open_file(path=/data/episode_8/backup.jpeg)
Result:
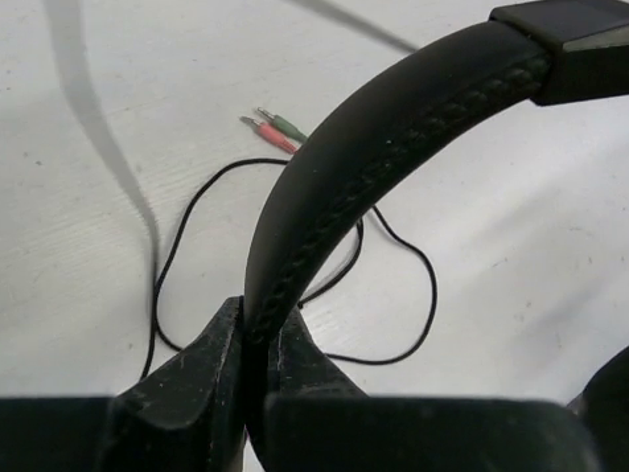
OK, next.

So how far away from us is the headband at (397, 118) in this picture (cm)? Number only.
9.2
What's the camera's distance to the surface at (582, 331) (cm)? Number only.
52.6
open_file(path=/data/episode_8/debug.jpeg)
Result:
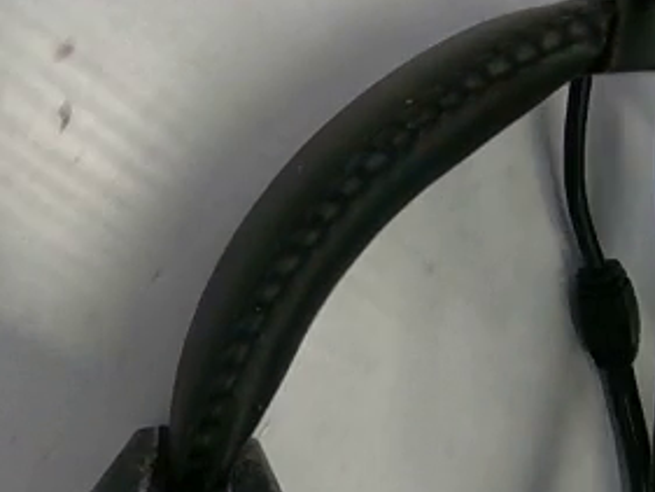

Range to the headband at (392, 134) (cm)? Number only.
12.2
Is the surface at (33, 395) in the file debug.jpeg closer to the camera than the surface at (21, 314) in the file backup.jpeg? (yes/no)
Yes.
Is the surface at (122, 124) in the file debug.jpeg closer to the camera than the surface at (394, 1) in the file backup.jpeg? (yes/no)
Yes.
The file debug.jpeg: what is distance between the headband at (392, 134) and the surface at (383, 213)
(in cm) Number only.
1.0
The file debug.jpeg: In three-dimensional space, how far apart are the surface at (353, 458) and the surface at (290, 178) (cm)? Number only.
6.4
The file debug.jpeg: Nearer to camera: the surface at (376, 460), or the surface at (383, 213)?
surface at (383, 213)
